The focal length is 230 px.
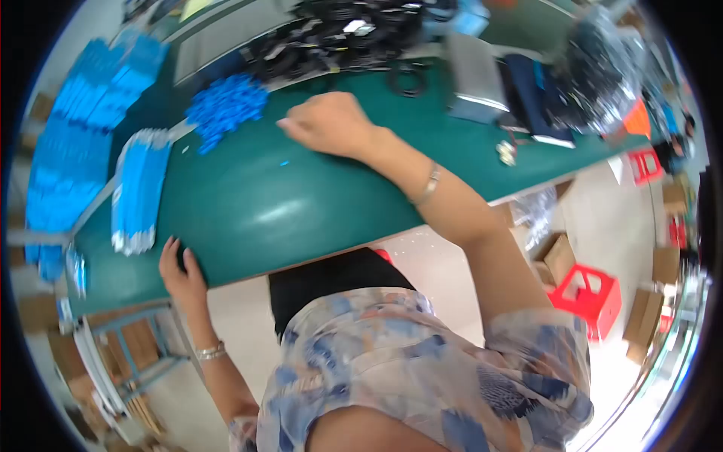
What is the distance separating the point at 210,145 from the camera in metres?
0.319

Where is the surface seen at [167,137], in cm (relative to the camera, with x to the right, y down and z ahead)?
(-38.1, -17.1, 30.9)

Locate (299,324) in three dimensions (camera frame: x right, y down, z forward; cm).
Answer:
(-11.9, 19.2, 40.4)

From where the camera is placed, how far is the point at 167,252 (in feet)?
0.911

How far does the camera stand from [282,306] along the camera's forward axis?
439 millimetres

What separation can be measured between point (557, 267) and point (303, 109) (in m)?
1.440

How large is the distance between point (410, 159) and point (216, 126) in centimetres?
32.0

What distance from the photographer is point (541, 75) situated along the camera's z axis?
1.008 feet

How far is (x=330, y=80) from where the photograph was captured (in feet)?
1.092

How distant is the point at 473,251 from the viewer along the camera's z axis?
29.4 centimetres

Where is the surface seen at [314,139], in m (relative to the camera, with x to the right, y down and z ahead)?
(-0.056, -0.102, 0.259)

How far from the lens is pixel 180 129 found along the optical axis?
1.011ft

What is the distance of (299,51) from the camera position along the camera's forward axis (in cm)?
26.6

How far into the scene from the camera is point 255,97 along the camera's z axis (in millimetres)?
315
